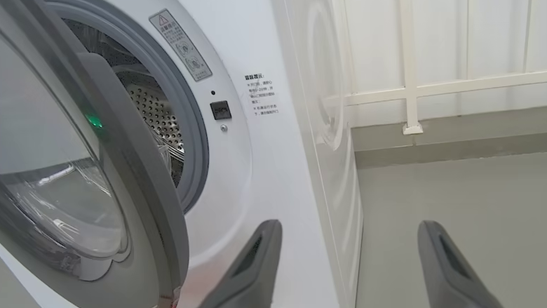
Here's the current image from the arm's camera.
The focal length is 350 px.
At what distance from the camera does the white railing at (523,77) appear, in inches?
About 46.1 inches

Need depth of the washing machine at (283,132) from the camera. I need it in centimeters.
About 44.3 centimeters

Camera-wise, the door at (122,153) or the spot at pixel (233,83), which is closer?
The door at (122,153)

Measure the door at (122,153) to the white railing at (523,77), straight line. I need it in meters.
About 1.387 meters

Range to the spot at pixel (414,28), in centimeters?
About 131.0 centimeters

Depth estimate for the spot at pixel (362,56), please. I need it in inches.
About 54.8 inches

